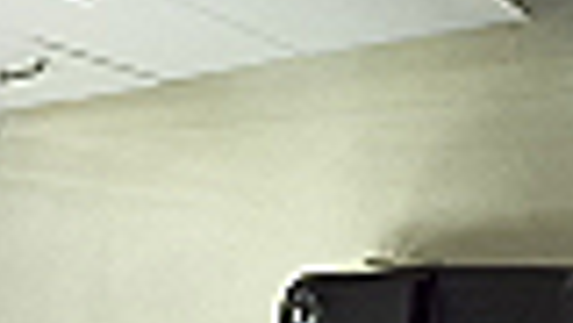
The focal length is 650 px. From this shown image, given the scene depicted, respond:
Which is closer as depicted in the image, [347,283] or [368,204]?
[347,283]

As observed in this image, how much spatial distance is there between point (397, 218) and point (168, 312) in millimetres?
700

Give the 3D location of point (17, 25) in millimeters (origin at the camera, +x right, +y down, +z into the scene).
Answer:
(-524, -270, 1301)

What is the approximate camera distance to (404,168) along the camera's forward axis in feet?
3.86

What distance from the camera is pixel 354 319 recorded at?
87.0 cm

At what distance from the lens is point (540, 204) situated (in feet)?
3.21

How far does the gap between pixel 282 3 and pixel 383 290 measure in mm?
465

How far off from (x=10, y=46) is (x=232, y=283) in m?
0.73

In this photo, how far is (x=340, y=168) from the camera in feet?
4.23

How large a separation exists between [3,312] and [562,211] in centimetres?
190.7

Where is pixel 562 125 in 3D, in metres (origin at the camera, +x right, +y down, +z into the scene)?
(0.429, -0.056, 0.975)

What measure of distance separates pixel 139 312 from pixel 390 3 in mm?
1099

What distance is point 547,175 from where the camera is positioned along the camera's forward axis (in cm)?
97.7

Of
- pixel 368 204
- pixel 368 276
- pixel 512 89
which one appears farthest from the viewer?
pixel 368 204

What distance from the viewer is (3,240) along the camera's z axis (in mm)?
2347

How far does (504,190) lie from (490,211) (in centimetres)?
4.3

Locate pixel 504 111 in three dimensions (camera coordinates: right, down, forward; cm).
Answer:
(36.3, -8.4, 104.7)

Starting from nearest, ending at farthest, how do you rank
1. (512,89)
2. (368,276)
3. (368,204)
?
(368,276) < (512,89) < (368,204)

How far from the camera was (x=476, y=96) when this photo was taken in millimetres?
1094

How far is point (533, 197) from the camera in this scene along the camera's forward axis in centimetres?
98.9

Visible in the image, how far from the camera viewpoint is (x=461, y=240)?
41.97 inches

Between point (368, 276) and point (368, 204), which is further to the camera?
point (368, 204)
